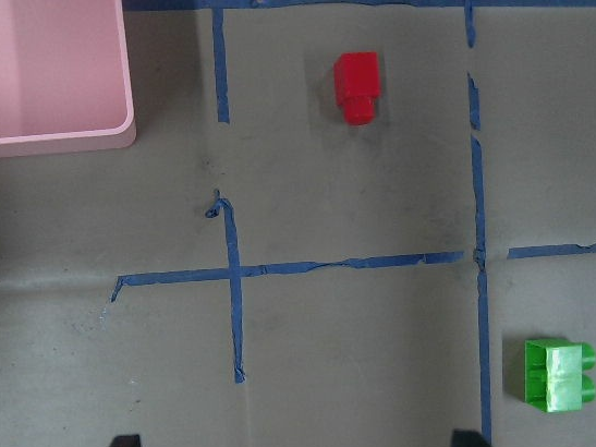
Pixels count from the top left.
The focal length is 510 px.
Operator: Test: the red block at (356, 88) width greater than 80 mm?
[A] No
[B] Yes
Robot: A
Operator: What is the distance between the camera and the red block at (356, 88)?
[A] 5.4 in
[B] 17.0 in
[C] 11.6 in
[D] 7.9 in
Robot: B
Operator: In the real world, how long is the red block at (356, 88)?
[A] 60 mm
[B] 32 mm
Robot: A
